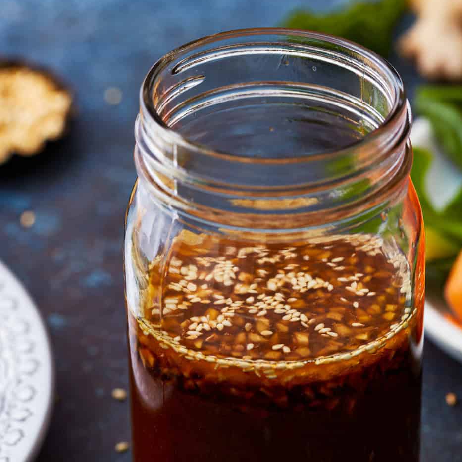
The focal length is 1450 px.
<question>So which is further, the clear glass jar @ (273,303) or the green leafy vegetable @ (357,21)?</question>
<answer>The green leafy vegetable.</answer>
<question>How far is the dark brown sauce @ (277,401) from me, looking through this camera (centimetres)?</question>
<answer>Approx. 36.7 centimeters.</answer>
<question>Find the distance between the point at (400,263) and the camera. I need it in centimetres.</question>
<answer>Approx. 37.7 centimeters.</answer>
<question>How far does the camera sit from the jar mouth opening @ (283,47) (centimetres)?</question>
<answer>Approx. 38.7 centimeters.</answer>
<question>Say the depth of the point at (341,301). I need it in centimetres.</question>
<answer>Approx. 37.0 centimeters.</answer>
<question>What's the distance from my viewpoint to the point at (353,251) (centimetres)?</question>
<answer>Approx. 37.6 centimeters.</answer>
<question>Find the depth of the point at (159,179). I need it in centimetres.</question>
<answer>Approx. 35.9 centimeters.</answer>
